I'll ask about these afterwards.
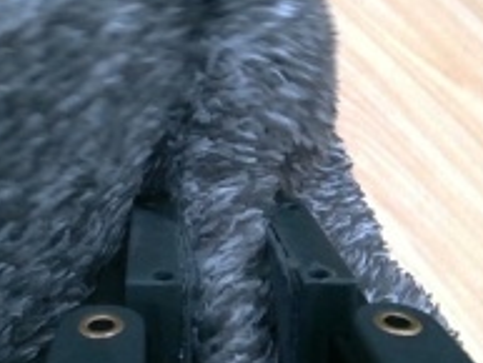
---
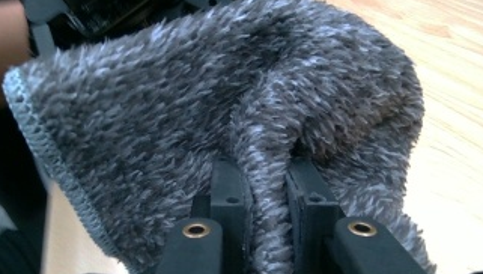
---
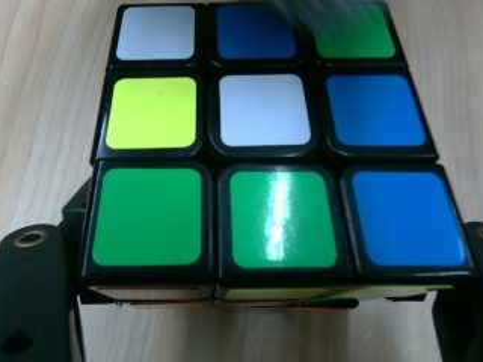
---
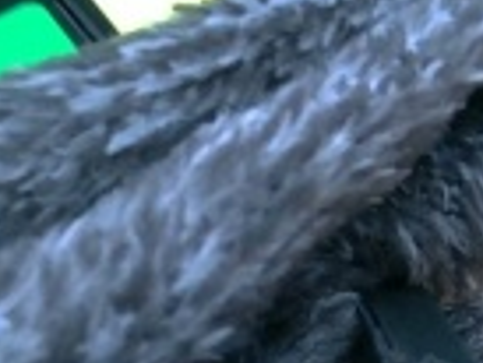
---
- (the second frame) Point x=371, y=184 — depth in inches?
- 4.0 inches
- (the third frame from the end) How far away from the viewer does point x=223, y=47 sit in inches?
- 3.3 inches
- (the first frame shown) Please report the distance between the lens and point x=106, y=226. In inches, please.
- 3.4 inches
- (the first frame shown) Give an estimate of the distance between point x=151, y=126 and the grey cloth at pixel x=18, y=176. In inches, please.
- 0.9 inches
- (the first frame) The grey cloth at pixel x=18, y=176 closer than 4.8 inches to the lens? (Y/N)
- Y
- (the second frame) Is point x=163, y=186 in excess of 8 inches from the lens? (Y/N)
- N
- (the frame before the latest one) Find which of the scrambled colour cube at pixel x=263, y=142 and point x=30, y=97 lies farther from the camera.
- Point x=30, y=97
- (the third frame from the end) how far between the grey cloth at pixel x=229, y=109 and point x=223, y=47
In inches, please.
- 0.6 inches
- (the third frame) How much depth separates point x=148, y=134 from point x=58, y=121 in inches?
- 2.5 inches
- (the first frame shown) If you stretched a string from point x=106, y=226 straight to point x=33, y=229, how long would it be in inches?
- 0.5 inches
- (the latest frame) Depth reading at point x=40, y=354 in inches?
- 2.3 inches
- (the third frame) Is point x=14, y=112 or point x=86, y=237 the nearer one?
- Point x=86, y=237
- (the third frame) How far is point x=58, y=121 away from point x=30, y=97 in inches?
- 0.8 inches
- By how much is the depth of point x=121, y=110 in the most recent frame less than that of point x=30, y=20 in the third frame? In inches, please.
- 3.2 inches
